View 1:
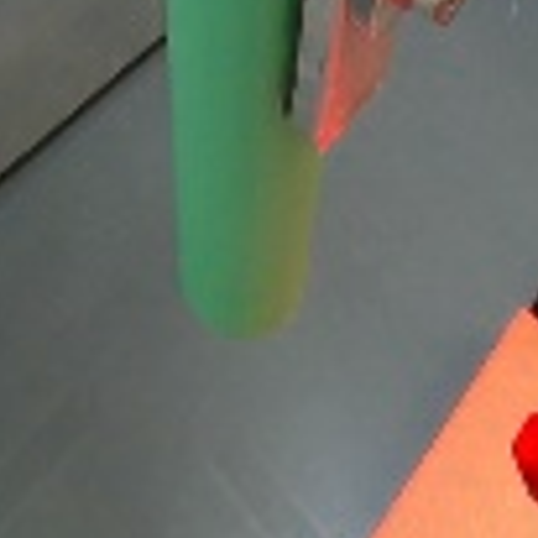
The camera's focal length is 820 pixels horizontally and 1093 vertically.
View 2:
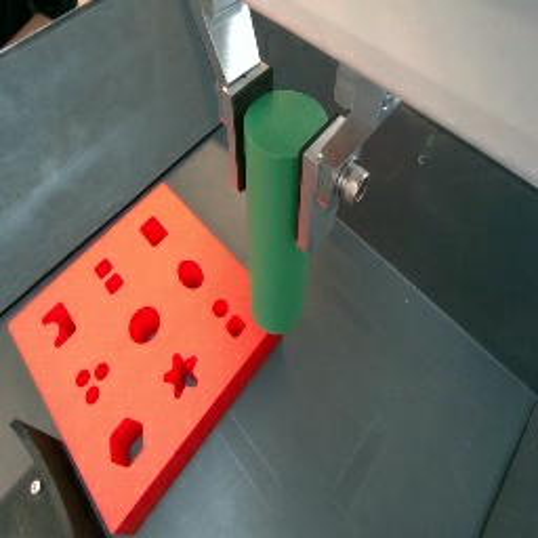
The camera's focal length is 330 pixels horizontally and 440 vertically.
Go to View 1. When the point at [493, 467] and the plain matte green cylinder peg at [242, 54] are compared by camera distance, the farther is the point at [493, 467].
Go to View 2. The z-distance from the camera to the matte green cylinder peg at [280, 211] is 13.4 cm.
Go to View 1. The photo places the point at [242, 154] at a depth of 16.0 cm.
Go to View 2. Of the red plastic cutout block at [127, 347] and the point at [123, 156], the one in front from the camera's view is the red plastic cutout block at [127, 347].
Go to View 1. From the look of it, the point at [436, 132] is 50.2 cm from the camera.
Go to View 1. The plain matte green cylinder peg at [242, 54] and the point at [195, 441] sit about 27.6 cm from each other.
